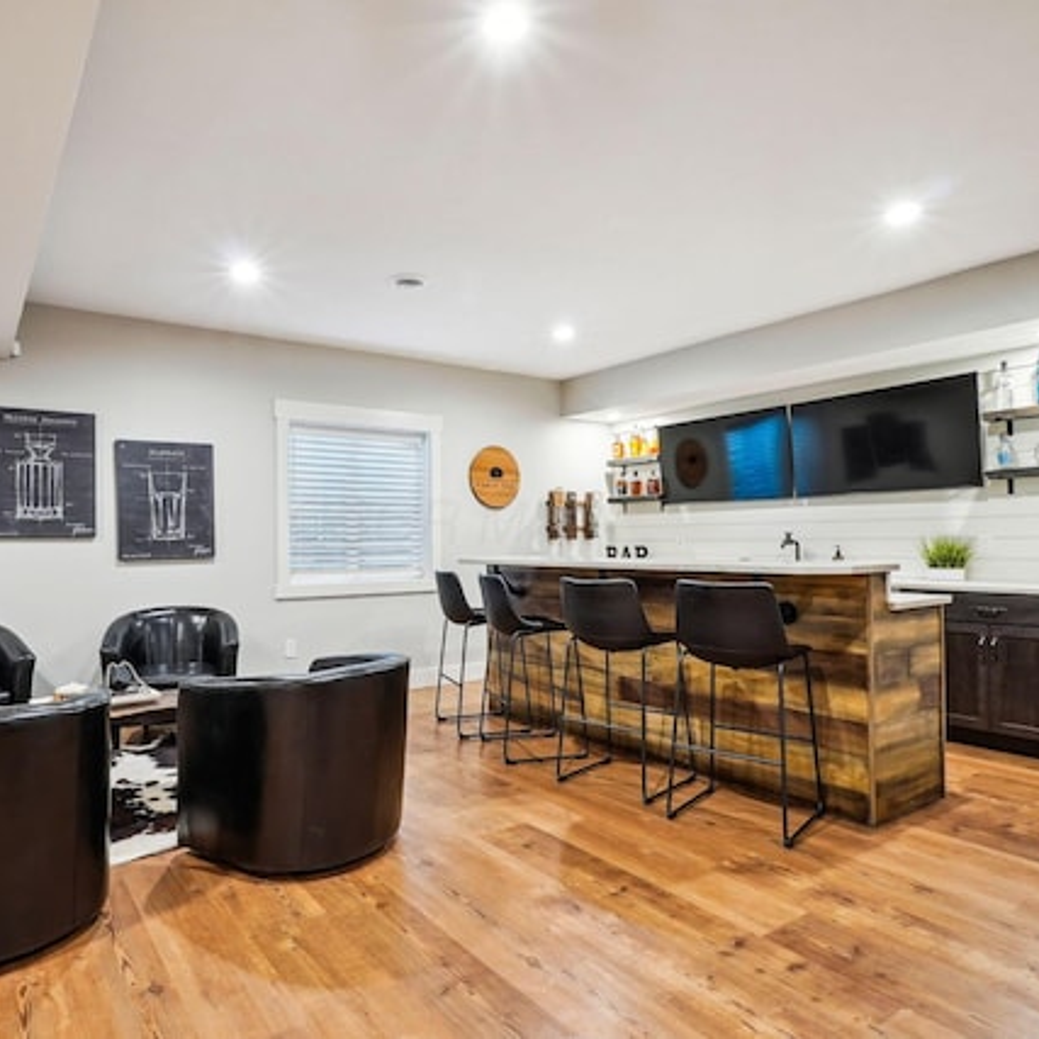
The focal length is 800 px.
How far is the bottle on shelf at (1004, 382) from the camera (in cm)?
469.1
